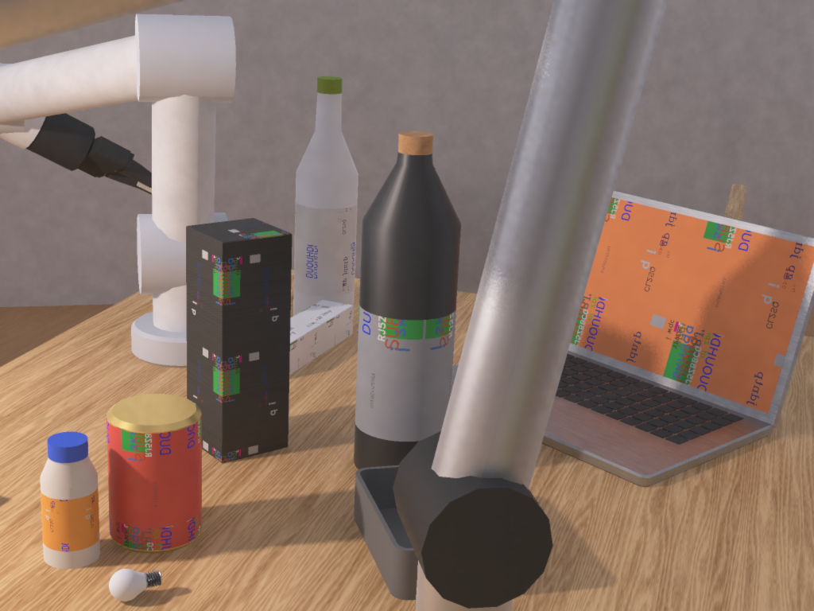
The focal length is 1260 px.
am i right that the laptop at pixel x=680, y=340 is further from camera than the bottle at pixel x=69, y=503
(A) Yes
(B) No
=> A
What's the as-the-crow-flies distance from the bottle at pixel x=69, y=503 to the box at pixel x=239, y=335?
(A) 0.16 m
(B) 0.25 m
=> B
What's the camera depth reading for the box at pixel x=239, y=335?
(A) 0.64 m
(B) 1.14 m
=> B
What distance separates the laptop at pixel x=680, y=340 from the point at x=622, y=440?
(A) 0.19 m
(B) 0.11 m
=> A
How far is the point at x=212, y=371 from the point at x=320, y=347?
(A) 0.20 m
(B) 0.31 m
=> B
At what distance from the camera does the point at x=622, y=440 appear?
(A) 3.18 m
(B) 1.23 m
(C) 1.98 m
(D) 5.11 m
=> B
